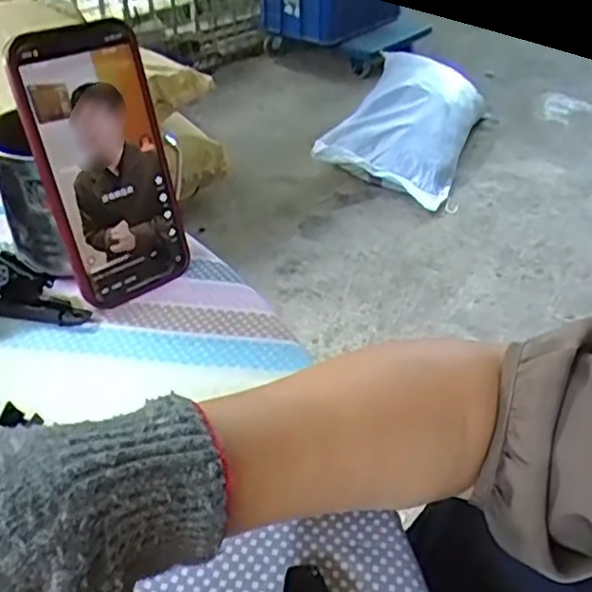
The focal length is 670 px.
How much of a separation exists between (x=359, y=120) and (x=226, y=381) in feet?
6.207

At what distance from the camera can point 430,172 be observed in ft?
7.096

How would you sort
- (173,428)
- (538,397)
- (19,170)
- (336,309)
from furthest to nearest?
(336,309) > (19,170) > (538,397) > (173,428)

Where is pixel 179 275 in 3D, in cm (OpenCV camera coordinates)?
(-7.8, -1.4, 44.9)

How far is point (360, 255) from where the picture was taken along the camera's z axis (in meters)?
1.939

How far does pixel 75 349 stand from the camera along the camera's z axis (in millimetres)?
393

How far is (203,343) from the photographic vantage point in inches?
15.55

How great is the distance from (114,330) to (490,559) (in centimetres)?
24.8

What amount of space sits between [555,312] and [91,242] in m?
1.566

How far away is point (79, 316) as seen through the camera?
41.1 cm

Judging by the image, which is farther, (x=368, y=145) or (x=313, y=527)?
(x=368, y=145)

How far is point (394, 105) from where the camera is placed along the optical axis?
2.194 metres

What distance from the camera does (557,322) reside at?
1.761 meters

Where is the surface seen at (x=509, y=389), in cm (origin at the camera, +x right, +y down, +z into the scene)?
(10.0, 4.4, 30.8)

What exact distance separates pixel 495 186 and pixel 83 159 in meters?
2.098

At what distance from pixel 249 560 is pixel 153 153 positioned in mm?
252

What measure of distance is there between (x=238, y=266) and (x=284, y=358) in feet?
5.191

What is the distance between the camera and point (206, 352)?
0.391 m

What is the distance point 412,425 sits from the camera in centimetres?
29.2

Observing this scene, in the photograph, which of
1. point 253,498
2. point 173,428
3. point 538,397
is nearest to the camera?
point 173,428

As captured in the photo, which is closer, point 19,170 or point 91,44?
point 91,44

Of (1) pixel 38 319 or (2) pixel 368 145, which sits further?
(2) pixel 368 145

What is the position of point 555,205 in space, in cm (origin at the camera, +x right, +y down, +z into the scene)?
(83.9, -29.3, 215.0)
